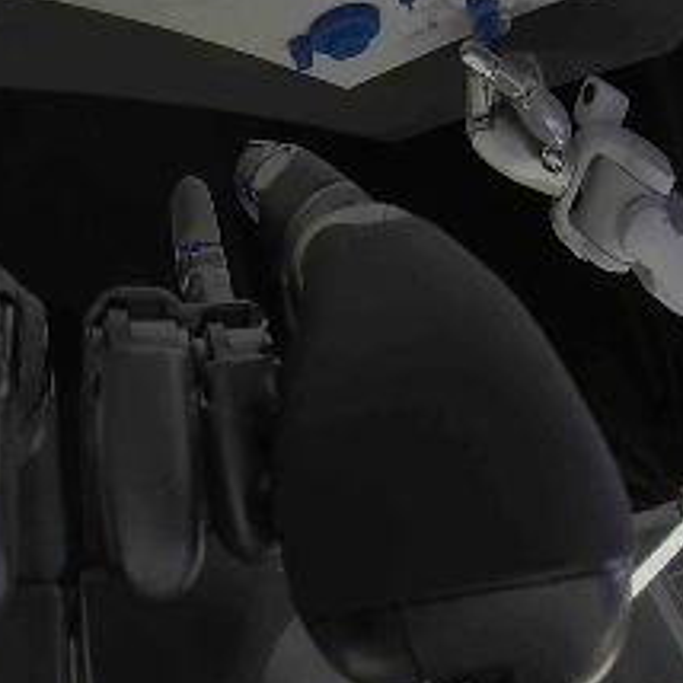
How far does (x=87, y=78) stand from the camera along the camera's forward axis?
279 mm

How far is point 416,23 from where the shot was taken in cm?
34.6

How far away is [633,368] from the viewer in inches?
43.01

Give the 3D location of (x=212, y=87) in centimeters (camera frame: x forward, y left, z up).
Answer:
(37.9, 12.6, 20.0)

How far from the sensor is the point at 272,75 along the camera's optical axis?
396 mm

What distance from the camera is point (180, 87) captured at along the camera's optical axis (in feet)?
1.165

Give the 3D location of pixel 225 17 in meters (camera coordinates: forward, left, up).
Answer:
(0.258, 0.080, 0.182)

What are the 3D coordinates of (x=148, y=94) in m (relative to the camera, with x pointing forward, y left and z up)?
(0.345, 0.180, 0.183)

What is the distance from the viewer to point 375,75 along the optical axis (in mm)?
450

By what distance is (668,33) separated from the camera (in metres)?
0.478

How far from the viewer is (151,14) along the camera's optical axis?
0.732 ft

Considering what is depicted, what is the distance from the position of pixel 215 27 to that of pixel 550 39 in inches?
16.93

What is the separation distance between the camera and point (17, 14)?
174 millimetres
